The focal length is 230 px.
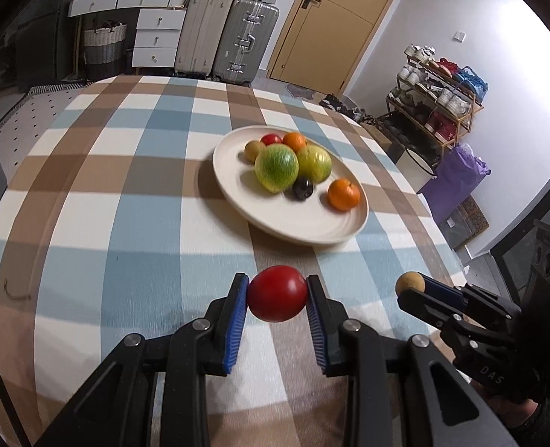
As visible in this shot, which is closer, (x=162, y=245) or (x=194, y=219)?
(x=162, y=245)

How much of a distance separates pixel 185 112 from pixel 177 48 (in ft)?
4.90

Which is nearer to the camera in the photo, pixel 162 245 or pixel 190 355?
pixel 190 355

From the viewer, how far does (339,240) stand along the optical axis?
8.58 inches

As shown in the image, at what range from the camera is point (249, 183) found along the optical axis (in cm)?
26.0

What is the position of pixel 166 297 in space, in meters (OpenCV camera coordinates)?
(-0.082, 0.056, 0.156)

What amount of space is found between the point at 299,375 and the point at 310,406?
0.095 feet

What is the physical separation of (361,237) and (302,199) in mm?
89

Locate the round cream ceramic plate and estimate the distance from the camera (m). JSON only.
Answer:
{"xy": [313, 226], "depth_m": 0.253}

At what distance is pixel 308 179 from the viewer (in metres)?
0.26

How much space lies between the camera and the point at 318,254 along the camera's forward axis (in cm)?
23.5

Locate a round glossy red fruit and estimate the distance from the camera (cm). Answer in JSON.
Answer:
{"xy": [278, 298], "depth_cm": 10.5}

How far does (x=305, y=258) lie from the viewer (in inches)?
8.89

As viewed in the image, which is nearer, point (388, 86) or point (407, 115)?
point (407, 115)

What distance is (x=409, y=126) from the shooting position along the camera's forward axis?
1452 millimetres

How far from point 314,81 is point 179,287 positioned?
2.59 meters

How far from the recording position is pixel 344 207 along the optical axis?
27.2 cm

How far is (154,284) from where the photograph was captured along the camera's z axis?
15.7 centimetres

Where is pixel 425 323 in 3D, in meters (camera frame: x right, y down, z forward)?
(0.185, 0.125, 0.223)
